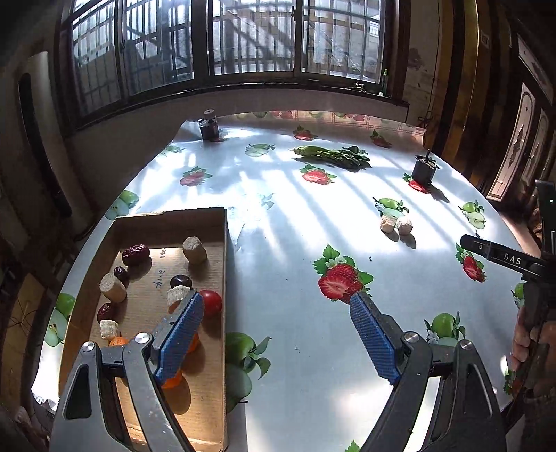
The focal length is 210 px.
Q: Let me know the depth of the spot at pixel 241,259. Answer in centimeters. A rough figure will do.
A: Around 28 cm.
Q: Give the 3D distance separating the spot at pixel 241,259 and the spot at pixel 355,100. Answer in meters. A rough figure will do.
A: Around 1.29 m.
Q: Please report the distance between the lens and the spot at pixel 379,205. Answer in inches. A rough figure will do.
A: Around 14 in.
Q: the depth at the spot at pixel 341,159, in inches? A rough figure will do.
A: Around 18 in.
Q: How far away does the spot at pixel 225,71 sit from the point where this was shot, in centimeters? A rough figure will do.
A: Around 107 cm.
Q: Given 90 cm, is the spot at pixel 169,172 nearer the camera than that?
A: Yes.
